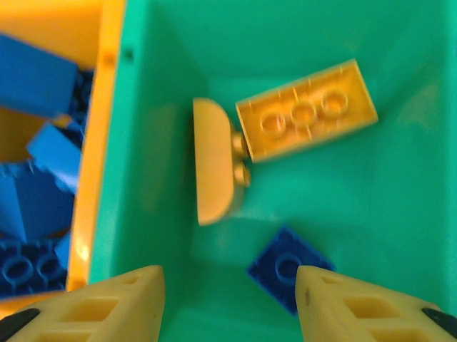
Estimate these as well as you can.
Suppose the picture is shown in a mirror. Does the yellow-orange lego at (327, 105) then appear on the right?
No
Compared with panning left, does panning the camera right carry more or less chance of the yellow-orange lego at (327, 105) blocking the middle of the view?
More
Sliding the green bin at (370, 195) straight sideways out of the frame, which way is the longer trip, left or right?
Left
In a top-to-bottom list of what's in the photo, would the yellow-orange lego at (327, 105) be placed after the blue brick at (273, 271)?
No
